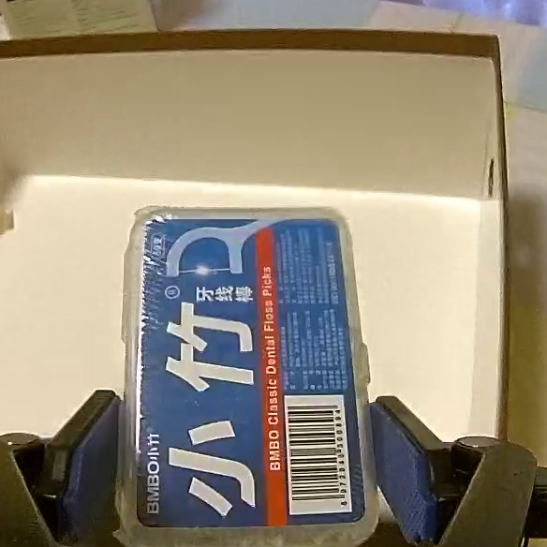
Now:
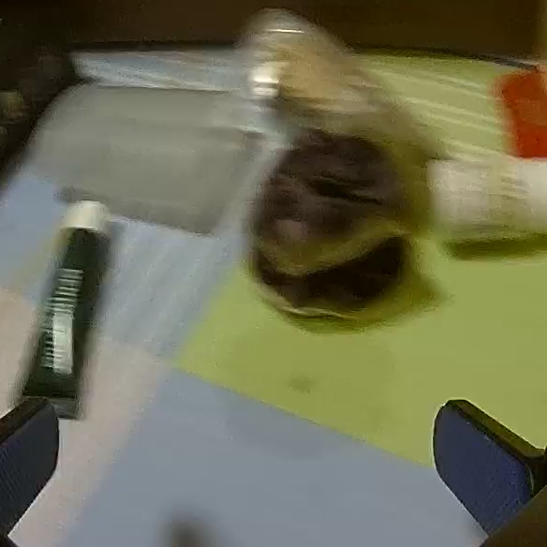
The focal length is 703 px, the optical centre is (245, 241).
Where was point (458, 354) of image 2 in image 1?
out of view
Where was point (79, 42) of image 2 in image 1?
out of view
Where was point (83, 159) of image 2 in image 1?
out of view
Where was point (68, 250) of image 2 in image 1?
out of view
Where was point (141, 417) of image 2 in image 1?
out of view
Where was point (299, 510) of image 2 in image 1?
out of view
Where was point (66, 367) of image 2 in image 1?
out of view
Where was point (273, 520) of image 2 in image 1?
out of view
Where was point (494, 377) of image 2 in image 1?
out of view
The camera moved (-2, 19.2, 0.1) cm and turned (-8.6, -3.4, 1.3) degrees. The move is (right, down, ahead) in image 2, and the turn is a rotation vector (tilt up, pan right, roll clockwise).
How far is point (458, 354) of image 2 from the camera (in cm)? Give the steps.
In image 1: out of view, so can't triangulate
Depth by eye ≈ 21.3 cm
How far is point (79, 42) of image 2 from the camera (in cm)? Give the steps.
In image 1: out of view, so can't triangulate
Depth by eye ≈ 34.3 cm
